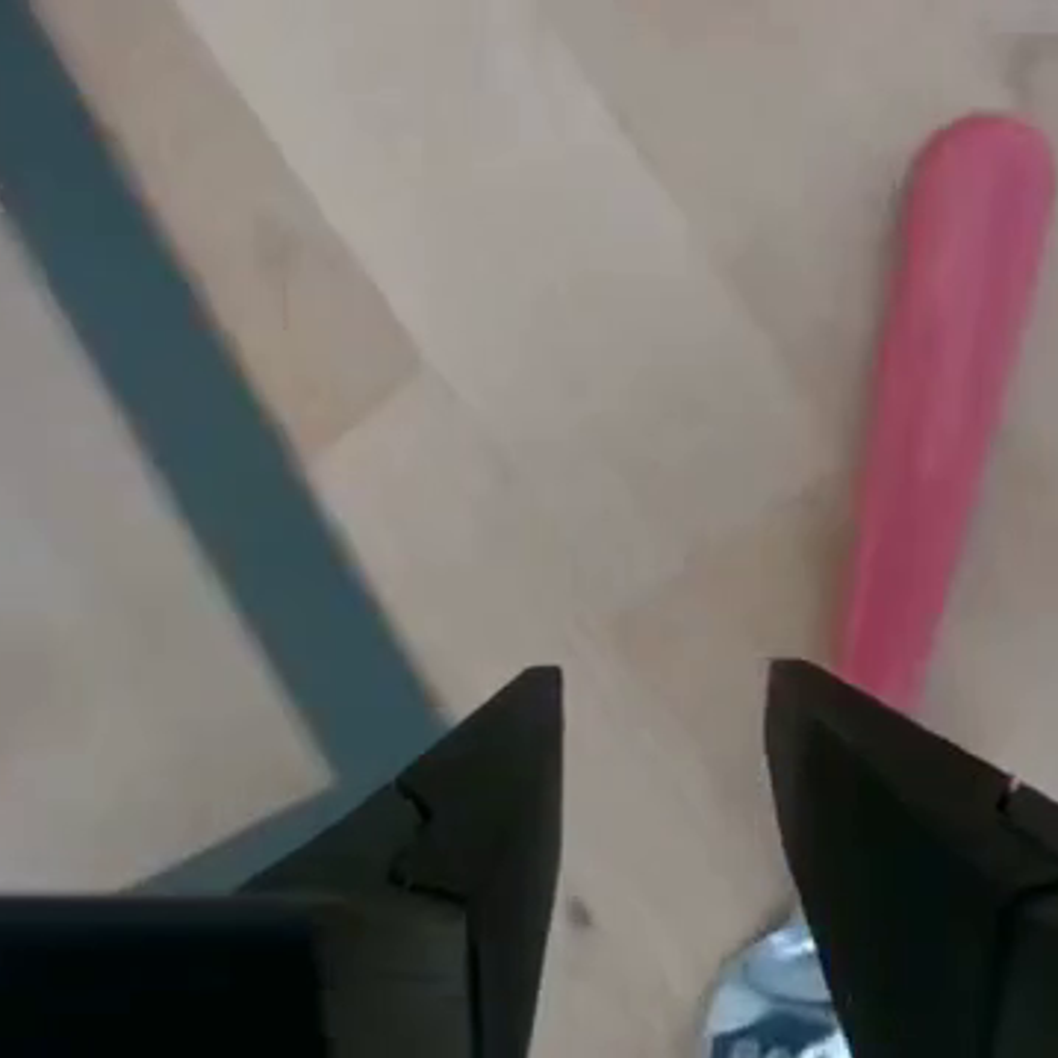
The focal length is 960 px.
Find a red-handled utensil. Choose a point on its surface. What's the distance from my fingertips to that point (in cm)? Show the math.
Where the fingertips would meet: at (662, 698), depth ≈ 10.9 cm
Red-handled utensil: at (935, 417), depth ≈ 13.8 cm
Forward = object depth − fingertip depth = 13.8 − 10.9 = 2.9 cm
Right of the fingertips ≈ 4.2 cm
Down from the fingertips ≈ -3.6 cm
Total distance = √(forward² + right² + down²) = √(2.9² + 4.2² + (-3.6)²) = 6.2 cm
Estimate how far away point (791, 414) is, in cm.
14.7
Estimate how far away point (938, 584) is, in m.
0.142
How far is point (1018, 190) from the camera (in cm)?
13.3
